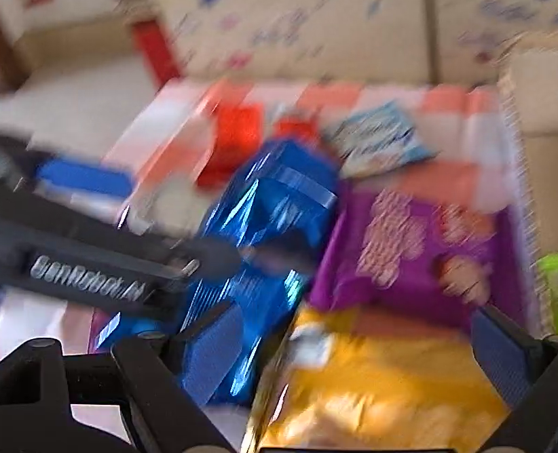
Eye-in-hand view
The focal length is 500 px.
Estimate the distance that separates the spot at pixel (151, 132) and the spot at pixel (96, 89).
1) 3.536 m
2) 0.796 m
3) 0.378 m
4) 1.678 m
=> 2
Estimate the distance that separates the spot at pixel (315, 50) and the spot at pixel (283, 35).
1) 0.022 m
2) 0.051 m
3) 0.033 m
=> 3
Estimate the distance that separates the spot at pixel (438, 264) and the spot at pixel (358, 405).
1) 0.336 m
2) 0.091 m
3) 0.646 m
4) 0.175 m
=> 2
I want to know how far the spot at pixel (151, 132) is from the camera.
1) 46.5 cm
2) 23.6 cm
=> 1
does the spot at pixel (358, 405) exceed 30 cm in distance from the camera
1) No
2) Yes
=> 1
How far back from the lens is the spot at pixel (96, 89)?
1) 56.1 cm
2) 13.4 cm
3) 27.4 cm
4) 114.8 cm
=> 4
